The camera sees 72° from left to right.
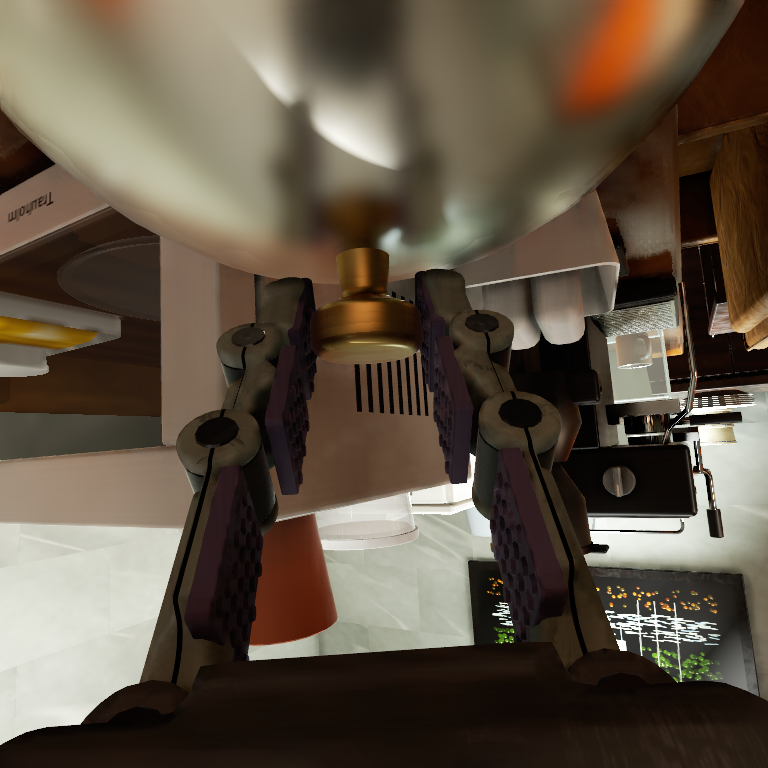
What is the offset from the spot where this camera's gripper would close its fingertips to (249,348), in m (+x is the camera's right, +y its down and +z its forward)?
(-0.026, 0.003, -0.022)

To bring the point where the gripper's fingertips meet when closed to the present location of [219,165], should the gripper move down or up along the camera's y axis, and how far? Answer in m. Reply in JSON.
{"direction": "up", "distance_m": 0.036}

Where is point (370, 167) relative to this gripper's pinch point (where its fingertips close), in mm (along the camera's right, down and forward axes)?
(2, -35, -29)

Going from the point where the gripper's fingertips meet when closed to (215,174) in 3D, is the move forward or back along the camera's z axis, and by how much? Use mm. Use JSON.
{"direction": "back", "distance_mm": 25}

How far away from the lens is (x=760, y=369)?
162.4cm

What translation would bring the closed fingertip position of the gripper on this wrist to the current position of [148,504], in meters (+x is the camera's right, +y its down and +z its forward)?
(-0.121, 0.075, 0.142)

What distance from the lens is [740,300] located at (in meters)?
0.92

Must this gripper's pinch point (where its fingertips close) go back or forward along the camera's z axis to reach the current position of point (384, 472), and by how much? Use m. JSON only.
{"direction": "forward", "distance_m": 0.254}

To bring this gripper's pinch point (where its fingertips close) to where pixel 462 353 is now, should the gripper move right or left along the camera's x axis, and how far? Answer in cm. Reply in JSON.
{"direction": "right", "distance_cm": 2.1}

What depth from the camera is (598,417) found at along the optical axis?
771 millimetres

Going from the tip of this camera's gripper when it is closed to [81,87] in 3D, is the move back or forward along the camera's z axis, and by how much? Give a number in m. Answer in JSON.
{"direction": "back", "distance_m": 0.035}

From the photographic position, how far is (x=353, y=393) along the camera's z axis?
0.37 metres

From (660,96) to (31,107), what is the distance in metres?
0.15

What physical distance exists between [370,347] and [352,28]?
6.6 centimetres

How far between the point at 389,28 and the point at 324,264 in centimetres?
6.8

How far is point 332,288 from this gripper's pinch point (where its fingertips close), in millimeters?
230

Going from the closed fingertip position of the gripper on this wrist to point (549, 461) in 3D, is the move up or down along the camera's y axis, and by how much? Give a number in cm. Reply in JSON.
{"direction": "down", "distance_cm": 2.5}

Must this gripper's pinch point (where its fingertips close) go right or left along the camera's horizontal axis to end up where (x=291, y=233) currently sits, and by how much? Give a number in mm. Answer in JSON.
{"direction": "left", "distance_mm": 19}

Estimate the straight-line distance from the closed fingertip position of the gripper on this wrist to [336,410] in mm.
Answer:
213

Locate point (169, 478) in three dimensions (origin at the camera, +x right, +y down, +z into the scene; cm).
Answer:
(-11.1, 4.9, 27.5)
